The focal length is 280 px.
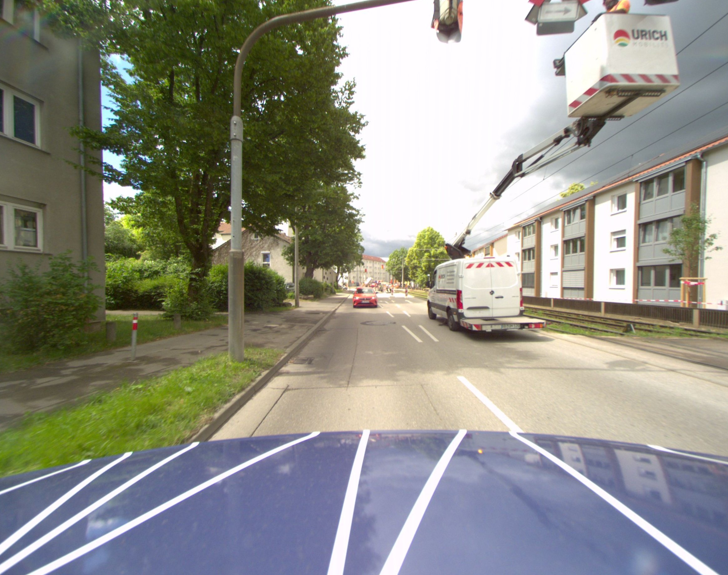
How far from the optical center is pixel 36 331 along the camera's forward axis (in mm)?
5295

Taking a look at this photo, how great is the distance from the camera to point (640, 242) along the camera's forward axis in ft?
57.4

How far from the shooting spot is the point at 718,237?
1383 cm

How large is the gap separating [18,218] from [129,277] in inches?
346

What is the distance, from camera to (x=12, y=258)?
6.73m

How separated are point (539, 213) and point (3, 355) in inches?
1453

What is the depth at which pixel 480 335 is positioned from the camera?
7098 millimetres

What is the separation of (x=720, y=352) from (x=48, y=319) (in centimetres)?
1383

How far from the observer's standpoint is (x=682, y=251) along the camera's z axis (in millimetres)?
12469

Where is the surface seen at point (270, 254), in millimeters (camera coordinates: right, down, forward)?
(-12084, -4182, 36835)

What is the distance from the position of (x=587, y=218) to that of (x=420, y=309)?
50.8 ft

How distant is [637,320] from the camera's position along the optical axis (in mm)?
12112

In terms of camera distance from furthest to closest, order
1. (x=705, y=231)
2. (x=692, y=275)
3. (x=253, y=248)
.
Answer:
(x=253, y=248)
(x=692, y=275)
(x=705, y=231)

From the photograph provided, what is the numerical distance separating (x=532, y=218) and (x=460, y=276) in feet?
91.8

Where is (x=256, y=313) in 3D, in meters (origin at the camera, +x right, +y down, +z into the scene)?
(-5.59, 1.33, 14.91)

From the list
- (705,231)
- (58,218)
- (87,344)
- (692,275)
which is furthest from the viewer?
(692,275)

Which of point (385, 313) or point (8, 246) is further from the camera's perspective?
point (385, 313)

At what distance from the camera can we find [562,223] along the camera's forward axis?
25559 millimetres

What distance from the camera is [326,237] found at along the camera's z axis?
29937 mm

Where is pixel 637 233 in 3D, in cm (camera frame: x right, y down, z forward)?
(1706, -332, 1761)

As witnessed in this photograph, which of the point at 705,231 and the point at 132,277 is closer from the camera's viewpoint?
the point at 705,231

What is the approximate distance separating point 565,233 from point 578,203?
2.81 meters

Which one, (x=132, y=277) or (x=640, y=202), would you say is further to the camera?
(x=640, y=202)
